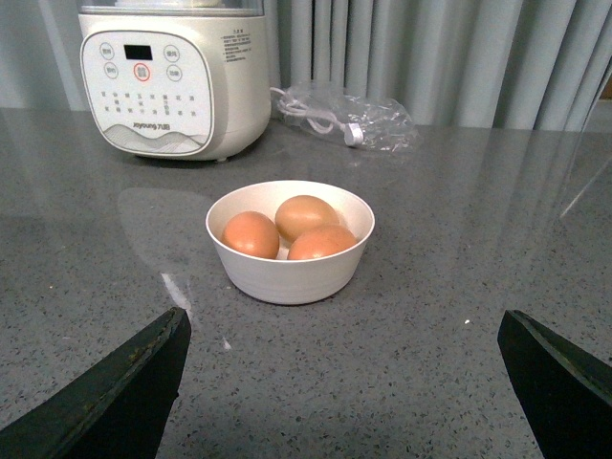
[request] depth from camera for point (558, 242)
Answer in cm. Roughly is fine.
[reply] In this image, the depth of point (558, 242) is roughly 34 cm.
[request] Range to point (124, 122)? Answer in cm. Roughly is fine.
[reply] Along the camera's viewing axis, point (124, 122) is 44 cm out.
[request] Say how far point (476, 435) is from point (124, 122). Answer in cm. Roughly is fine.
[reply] Point (124, 122) lies at a distance from point (476, 435) of about 45 cm.
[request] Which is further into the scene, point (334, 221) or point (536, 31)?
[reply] In terms of distance to the camera, between point (334, 221) and point (536, 31) the larger belongs to point (536, 31).
